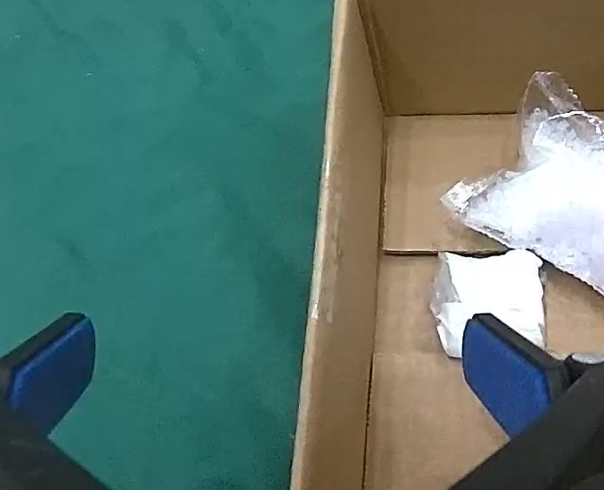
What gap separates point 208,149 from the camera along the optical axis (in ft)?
1.11

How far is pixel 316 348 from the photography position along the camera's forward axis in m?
0.18

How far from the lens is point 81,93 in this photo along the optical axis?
375 millimetres

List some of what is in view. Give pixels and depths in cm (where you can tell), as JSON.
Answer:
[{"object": "clear plastic bag", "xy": [560, 196]}, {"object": "green cloth", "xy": [29, 127], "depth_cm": 37.8}, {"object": "white wad", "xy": [490, 296]}]

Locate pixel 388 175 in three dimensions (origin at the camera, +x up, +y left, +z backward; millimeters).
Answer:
(31, -39, -290)

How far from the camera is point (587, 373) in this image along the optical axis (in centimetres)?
9.4

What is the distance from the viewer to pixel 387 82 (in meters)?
0.28

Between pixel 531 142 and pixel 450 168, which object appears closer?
pixel 531 142

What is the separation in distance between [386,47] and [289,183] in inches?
3.55

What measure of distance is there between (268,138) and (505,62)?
130mm

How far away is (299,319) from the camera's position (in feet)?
0.96

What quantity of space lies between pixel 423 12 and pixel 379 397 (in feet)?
0.50

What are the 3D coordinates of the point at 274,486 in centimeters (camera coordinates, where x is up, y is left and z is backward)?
(-10.6, 1.1, -26.9)

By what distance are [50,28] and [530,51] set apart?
0.32 m

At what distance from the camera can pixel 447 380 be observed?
0.25m

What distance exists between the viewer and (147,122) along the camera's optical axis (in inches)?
13.96

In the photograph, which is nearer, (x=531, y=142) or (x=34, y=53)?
(x=531, y=142)
